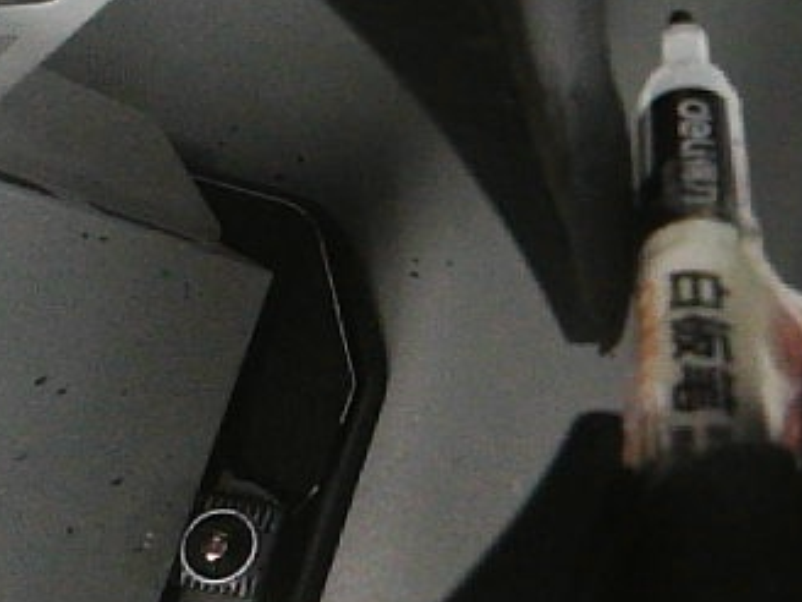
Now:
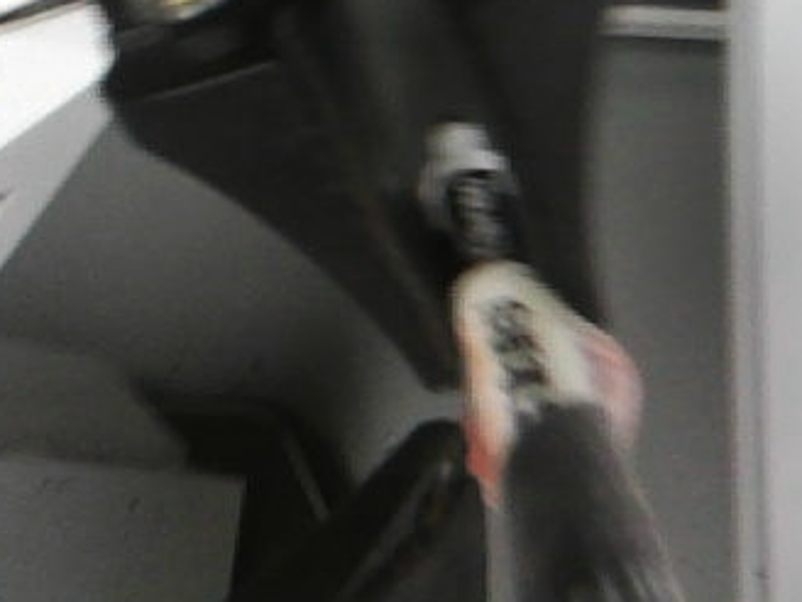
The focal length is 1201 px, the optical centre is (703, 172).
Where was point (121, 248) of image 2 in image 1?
[191, 10]
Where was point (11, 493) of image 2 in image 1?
[47, 237]
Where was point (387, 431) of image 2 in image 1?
[417, 257]
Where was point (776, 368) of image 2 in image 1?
out of view
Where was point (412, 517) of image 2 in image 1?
on the gripper
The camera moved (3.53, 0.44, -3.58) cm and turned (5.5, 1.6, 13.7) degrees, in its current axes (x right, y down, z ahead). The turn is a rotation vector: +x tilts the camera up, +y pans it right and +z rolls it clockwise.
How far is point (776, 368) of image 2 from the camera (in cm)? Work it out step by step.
In image 1: out of view, so can't triangulate
Estimated depth ≈ 47.8 cm
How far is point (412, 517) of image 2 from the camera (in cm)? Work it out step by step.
In image 1: it moves with the camera, so can't triangulate
Estimated depth ≈ 9.2 cm
